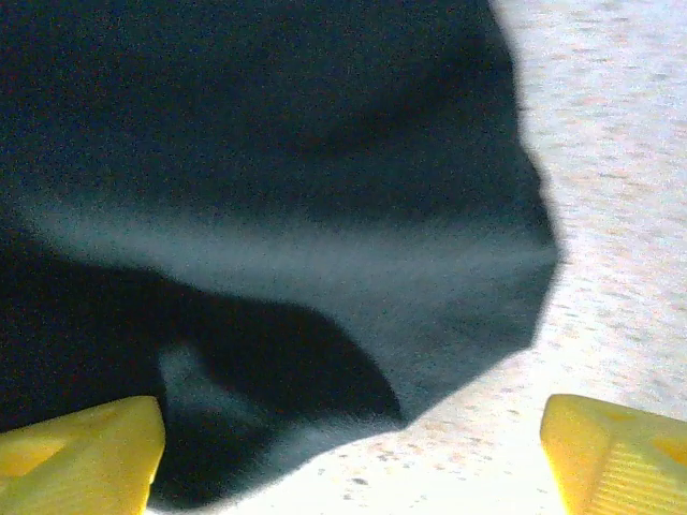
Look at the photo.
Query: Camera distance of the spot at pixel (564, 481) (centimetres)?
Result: 8.6 cm.
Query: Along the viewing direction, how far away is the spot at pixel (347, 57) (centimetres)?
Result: 18.8 cm.
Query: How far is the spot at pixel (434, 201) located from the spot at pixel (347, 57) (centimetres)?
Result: 8.0 cm.
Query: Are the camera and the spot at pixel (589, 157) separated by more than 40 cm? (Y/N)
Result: N.
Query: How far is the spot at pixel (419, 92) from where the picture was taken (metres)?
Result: 0.188 m.
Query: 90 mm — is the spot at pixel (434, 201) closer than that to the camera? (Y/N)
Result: N.
